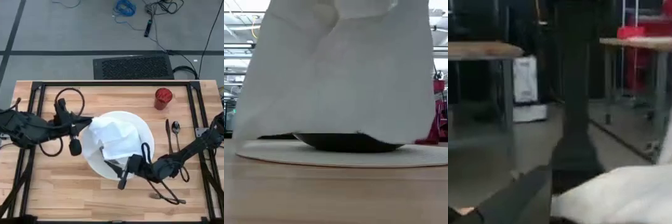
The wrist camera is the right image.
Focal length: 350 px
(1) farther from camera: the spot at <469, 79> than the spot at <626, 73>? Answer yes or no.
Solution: no
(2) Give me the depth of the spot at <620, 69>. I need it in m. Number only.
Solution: 4.12
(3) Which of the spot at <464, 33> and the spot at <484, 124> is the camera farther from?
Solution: spot at <464, 33>
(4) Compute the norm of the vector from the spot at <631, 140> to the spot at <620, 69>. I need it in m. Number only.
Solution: 1.10
